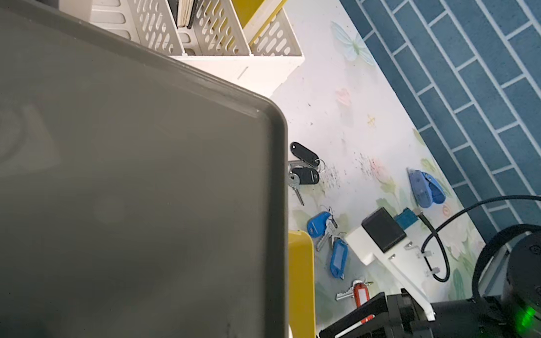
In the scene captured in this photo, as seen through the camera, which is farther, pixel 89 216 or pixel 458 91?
pixel 458 91

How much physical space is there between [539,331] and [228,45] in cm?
36.2

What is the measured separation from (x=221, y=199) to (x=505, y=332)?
0.897ft

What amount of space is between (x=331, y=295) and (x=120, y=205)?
0.359m

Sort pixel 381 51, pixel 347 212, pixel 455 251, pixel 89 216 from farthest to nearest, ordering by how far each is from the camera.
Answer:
pixel 381 51 > pixel 455 251 > pixel 347 212 > pixel 89 216

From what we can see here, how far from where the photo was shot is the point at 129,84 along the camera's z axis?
0.130m

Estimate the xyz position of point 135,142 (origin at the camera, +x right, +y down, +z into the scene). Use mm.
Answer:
(-53, -9, 124)

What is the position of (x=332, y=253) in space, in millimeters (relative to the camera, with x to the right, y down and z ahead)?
(77, 101, 439)

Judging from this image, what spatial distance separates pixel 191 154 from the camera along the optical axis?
13.6 centimetres

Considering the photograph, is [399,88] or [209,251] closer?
[209,251]

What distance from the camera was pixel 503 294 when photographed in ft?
0.875

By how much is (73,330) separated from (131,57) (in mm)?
96

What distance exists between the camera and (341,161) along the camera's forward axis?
0.520 m

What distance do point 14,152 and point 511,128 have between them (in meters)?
0.723

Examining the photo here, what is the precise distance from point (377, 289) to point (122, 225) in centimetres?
42.9

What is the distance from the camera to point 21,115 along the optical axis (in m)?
0.105

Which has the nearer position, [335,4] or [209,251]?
[209,251]

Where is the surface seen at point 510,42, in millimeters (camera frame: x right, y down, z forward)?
(390, -197, 580)

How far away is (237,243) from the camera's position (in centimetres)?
13.5

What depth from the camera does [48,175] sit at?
0.344ft

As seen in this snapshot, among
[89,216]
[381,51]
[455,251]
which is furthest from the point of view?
[381,51]

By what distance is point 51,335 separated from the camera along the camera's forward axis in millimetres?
94

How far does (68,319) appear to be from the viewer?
9.7cm
